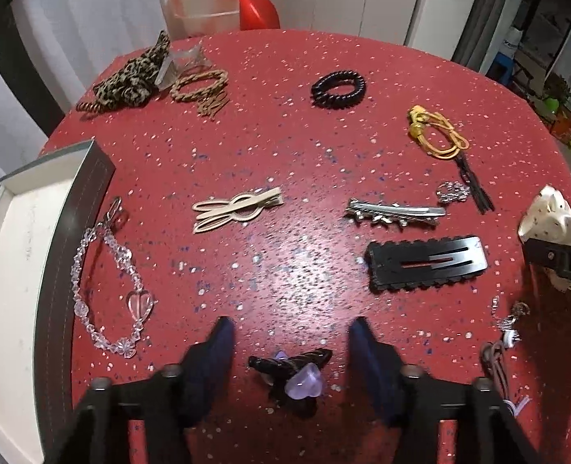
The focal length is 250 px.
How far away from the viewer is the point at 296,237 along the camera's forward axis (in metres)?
0.143

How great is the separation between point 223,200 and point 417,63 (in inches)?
12.74

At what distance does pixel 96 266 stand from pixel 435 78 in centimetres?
40.3

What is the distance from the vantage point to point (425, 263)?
13.2 centimetres

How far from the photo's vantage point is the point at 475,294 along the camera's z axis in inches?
4.94

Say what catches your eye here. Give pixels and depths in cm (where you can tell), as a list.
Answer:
- white tub (215,4)
- leopard scrunchie (132,78): 19.1 cm
- yellow cord tie (437,133)
- black snap clip (426,263): 13.2 cm
- purple heart (293,372): 9.2 cm
- red table (289,139): 17.7 cm

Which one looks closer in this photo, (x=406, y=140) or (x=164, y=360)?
(x=164, y=360)

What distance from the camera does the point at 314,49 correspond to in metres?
0.255

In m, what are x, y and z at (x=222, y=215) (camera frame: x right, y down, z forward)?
(-0.038, -0.010, 0.149)

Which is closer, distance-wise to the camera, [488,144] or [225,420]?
[225,420]

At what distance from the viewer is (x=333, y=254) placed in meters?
0.139

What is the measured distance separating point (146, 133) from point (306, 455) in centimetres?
26.1

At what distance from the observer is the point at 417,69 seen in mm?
247

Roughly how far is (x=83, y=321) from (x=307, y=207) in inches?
6.24

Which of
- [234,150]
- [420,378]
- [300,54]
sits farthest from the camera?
[300,54]

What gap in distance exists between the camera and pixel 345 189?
15.8 cm

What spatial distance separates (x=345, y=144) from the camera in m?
0.175

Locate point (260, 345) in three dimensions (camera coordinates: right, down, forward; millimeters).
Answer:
(-13, 57, 118)
